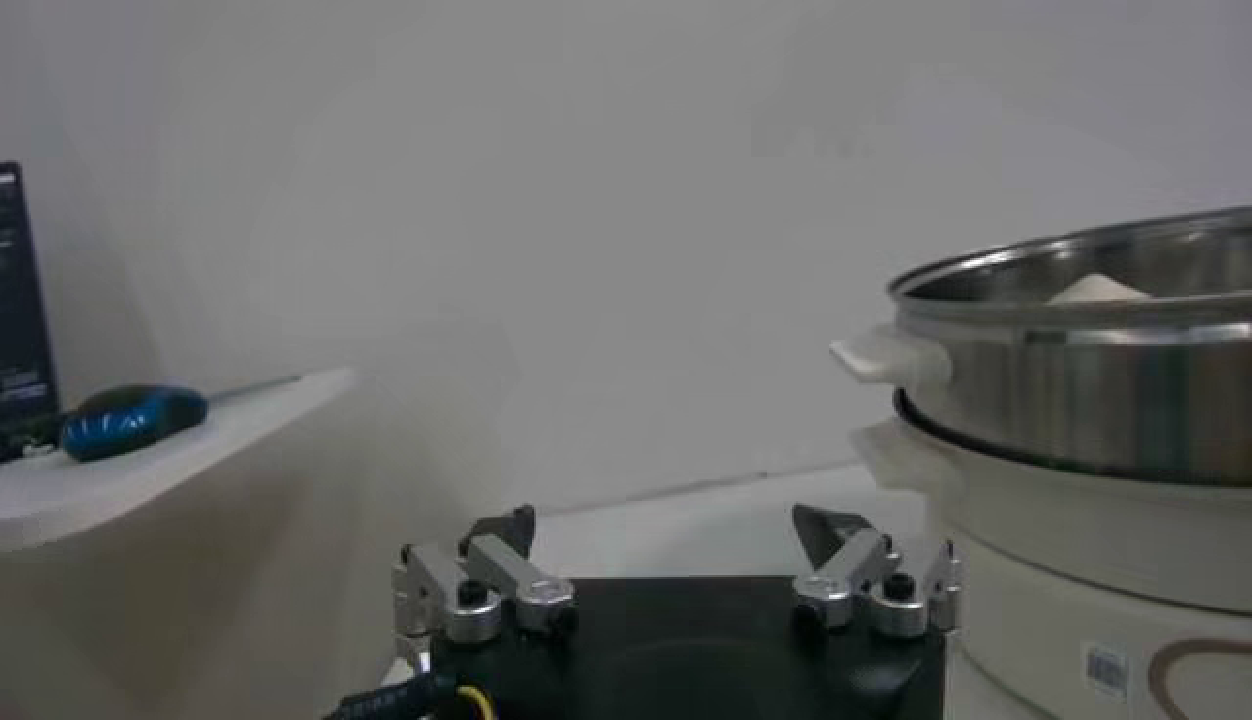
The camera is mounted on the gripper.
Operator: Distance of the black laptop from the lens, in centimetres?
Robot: About 61.9 centimeters.
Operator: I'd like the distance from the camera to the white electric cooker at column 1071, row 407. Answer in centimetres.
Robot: About 27.4 centimeters.
